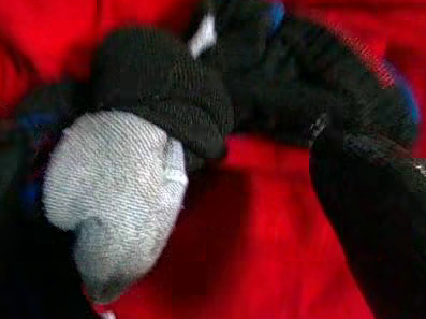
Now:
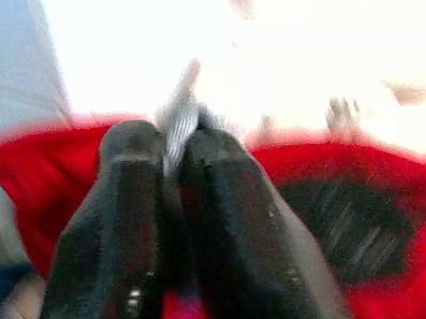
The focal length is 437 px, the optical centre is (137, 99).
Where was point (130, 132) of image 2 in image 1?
on the gripper
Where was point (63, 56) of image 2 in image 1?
out of view
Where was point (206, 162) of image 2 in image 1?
on the gripper
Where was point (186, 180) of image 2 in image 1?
on the gripper
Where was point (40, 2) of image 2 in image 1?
out of view
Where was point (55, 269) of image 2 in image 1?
on the gripper
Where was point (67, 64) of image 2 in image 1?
out of view
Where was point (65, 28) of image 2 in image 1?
out of view
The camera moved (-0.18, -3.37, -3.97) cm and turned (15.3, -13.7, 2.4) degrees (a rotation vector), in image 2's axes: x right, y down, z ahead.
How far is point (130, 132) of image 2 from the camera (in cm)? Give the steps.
Same point in image 1: it moves with the camera, so can't triangulate
Estimated depth ≈ 8.7 cm
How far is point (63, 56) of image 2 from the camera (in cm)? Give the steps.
Same point in image 1: out of view, so can't triangulate
Estimated depth ≈ 21.7 cm
